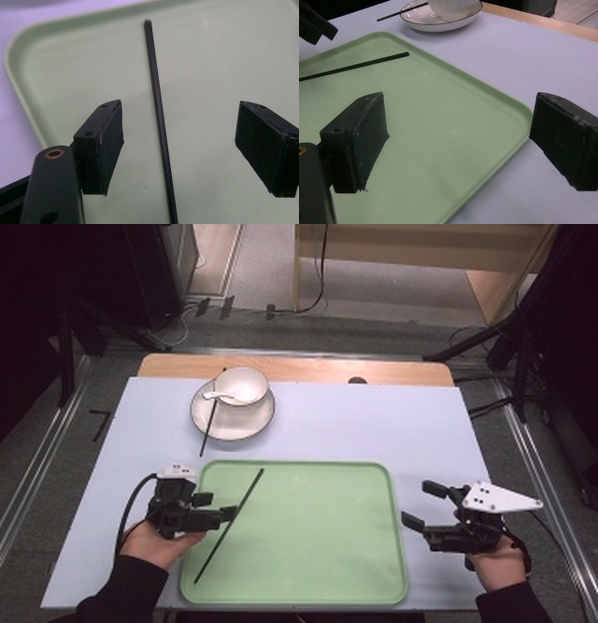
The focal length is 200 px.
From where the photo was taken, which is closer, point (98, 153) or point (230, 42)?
point (98, 153)

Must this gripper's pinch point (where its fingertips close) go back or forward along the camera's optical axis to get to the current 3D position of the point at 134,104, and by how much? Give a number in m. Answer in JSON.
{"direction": "forward", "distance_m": 0.051}

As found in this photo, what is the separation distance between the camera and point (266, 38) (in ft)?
0.796

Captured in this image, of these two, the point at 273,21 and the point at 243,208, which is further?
the point at 273,21

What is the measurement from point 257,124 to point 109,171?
0.211 feet

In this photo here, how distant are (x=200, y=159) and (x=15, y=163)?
12.9 cm

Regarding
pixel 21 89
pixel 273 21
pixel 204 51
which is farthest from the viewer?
pixel 273 21

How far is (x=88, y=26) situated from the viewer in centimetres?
17.2

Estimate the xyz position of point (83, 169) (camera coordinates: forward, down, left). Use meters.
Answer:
(0.073, 0.020, 0.023)

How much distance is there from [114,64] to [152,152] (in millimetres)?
78

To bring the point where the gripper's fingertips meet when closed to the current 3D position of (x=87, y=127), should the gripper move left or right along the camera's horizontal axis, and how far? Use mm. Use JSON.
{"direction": "left", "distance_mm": 39}

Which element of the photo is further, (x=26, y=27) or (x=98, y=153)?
(x=26, y=27)

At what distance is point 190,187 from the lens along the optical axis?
6.01 inches

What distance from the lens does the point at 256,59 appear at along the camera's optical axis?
0.224 metres

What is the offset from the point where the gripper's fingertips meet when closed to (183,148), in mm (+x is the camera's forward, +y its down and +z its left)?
(51, 27, -12)

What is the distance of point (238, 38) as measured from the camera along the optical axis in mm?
226

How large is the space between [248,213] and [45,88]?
0.599ft

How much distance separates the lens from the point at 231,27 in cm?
22.8

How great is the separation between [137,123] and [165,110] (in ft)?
0.089

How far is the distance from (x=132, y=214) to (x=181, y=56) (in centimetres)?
14.1

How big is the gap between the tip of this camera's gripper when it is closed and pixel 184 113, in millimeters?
64

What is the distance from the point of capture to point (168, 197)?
145mm

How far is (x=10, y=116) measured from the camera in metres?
0.139

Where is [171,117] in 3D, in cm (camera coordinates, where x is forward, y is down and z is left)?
(16.8, 0.4, -1.9)

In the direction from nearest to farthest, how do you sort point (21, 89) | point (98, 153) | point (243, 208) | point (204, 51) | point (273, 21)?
point (98, 153)
point (21, 89)
point (243, 208)
point (204, 51)
point (273, 21)

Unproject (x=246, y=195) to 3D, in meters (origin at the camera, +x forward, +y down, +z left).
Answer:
(0.163, 0.069, -0.080)

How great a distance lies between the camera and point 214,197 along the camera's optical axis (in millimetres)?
155
